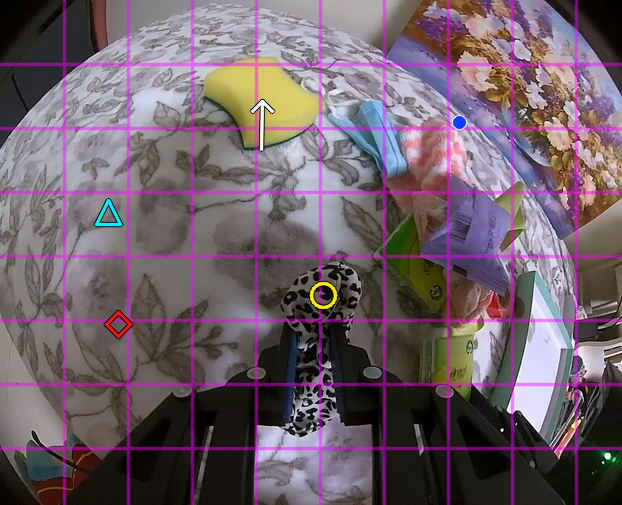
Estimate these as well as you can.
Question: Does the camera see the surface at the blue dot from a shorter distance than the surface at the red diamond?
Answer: no

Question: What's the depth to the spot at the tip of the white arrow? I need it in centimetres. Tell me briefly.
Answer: Around 15.4 cm.

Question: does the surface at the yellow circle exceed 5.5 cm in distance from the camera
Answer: yes

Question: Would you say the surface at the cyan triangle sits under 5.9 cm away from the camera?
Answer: no

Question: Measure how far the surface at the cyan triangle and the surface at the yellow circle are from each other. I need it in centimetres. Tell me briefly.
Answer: It's about 17.3 cm.

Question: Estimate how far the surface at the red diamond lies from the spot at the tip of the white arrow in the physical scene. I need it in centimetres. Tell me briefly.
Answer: About 19.6 cm, straight-line.

